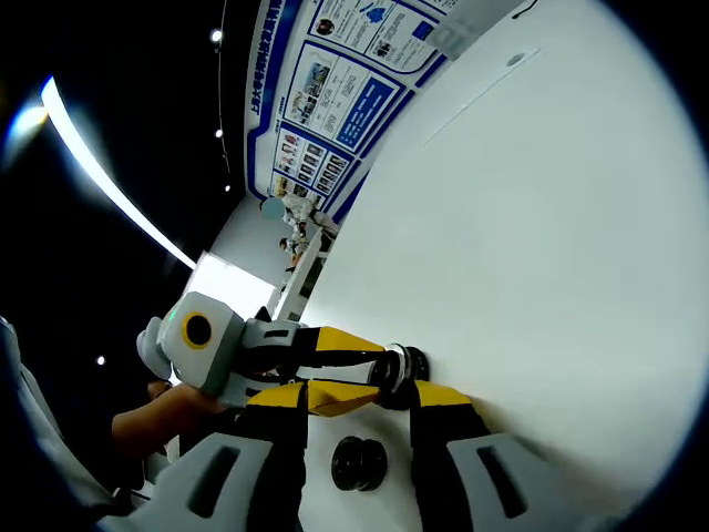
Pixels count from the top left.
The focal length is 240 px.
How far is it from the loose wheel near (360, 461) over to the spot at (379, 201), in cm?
around 44.9 centimetres
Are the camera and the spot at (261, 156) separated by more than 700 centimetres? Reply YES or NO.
NO
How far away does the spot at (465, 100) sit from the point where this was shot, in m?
around 0.279 metres
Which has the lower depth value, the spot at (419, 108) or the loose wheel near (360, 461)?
the loose wheel near (360, 461)
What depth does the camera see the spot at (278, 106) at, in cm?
around 208.1 centimetres
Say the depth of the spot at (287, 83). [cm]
around 176.0 centimetres
